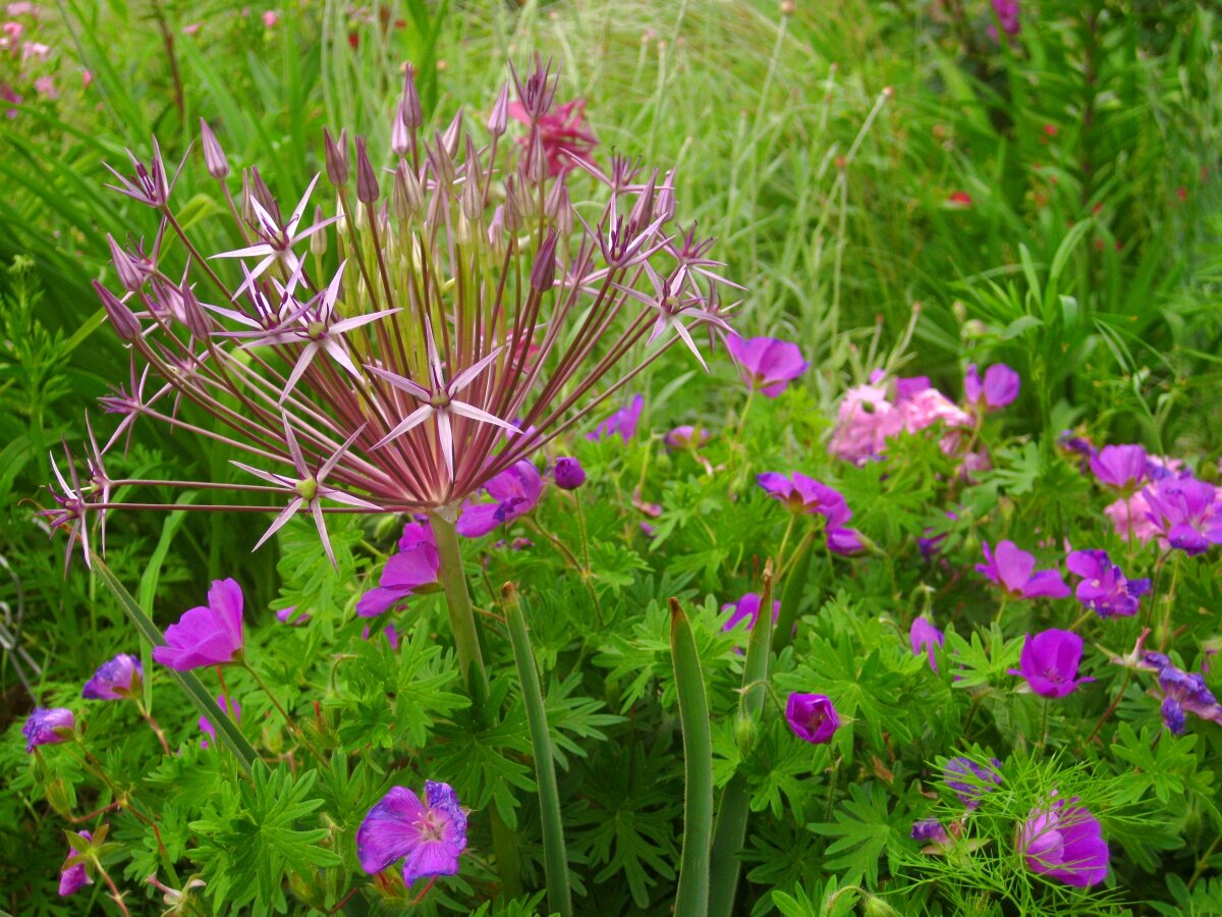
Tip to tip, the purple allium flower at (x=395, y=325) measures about 20.5 cm.
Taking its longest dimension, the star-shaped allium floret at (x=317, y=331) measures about 4.2 cm.
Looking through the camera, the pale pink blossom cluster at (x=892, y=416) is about 72.6 cm away.
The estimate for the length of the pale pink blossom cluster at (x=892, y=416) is 6.4 cm.
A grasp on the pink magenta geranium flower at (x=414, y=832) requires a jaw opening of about 3.1 cm.
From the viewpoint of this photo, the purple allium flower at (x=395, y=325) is 41.9 cm away.
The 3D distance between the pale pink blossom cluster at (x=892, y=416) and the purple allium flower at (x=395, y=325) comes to 36.5 cm.
